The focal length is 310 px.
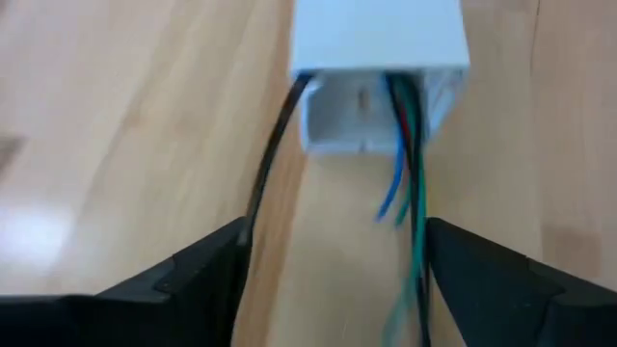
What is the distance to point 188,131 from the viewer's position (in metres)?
0.149

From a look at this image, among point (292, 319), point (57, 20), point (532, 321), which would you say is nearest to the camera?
point (532, 321)

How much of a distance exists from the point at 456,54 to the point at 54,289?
6.72 inches

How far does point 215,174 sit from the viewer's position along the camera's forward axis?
13.9cm

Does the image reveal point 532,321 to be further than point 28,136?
No

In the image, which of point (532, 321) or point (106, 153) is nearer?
point (532, 321)

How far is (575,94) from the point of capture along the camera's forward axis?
14.0 centimetres

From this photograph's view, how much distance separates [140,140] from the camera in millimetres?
149

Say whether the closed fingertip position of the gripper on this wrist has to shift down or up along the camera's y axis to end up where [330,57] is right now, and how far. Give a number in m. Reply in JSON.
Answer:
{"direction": "up", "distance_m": 0.054}

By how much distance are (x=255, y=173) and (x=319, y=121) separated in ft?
0.118

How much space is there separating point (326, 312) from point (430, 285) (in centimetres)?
3.9

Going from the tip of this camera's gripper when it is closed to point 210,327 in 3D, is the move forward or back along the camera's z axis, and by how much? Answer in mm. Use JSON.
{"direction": "back", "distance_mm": 36}

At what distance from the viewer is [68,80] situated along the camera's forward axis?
0.548 ft

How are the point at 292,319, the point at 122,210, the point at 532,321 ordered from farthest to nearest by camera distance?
1. the point at 122,210
2. the point at 292,319
3. the point at 532,321

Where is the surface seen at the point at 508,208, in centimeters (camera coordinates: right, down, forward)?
(7.9, 1.3, 12.4)

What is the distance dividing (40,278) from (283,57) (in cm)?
14.6

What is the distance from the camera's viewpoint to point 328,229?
126 millimetres

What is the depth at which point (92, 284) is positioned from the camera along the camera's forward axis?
125 millimetres

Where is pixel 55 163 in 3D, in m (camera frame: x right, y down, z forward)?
(-0.123, -0.006, 0.148)

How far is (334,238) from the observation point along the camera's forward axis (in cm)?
12.5

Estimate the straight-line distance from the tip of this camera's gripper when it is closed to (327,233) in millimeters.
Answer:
17

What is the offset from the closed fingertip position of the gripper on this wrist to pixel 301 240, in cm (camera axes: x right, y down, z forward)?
(-1.4, 0.6, 1.6)

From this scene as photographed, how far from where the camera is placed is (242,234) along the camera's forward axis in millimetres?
94

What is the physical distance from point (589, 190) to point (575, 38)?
3.17 inches

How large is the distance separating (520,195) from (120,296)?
0.139 m

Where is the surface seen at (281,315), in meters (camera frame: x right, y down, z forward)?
(-0.011, 0.052, 0.115)

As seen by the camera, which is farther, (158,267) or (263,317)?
(263,317)
